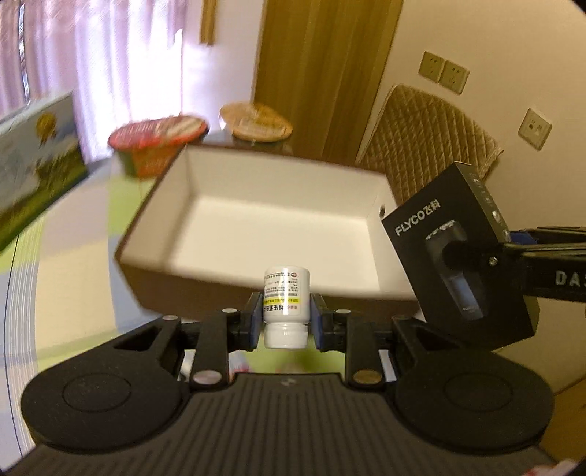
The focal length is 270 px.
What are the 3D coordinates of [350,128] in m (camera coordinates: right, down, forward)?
(0.234, -0.398, 0.972)

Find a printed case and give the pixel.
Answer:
(33, 164)

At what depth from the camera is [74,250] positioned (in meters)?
0.341

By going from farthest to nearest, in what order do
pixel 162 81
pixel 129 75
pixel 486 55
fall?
pixel 162 81 > pixel 129 75 > pixel 486 55

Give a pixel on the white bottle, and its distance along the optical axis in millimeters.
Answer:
(286, 306), 134 millimeters

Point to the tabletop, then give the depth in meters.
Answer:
[73,278], 0.310 meters

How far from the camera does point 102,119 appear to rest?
3.382ft

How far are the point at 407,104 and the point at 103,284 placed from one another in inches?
35.71

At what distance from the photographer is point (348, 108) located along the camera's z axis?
2.968 ft

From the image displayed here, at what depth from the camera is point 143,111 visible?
45.37 inches

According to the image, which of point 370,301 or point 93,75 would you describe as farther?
point 93,75

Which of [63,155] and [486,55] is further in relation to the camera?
[486,55]

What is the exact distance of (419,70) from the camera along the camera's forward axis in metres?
0.699

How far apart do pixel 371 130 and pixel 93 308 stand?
94.8cm

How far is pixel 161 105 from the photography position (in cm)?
119.5

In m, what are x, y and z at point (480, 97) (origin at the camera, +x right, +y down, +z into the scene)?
(0.561, -0.395, 0.575)

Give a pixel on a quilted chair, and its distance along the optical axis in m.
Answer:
(432, 135), 0.710 m

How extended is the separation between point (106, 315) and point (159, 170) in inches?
11.66

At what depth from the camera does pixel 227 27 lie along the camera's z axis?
60.2cm

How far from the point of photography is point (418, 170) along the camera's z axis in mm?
783

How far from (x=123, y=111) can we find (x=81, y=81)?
0.299 meters
